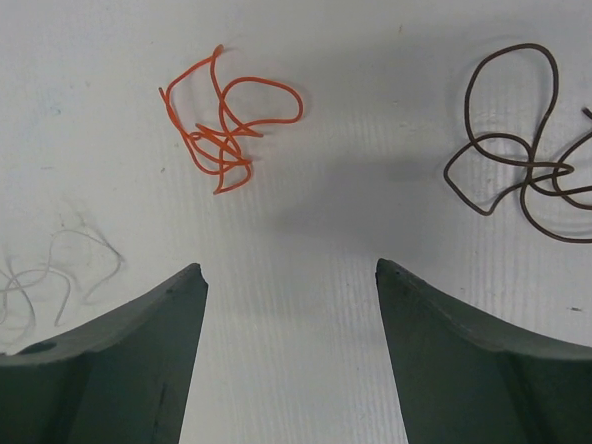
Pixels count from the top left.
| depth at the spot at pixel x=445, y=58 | 164 mm. |
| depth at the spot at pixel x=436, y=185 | 175 mm. |
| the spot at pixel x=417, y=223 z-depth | 181 mm. |
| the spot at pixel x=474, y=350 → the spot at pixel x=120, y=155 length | 210 mm. |
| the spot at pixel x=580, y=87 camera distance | 152 mm. |
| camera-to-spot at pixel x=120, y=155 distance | 222 mm. |
